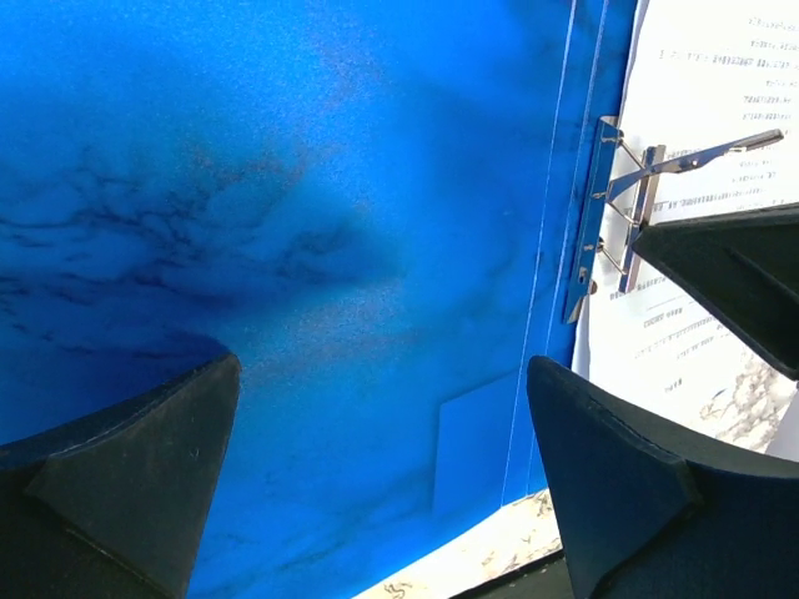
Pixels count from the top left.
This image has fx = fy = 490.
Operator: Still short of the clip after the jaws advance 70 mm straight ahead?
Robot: Yes
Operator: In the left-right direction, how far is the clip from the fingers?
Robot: Right 97 mm
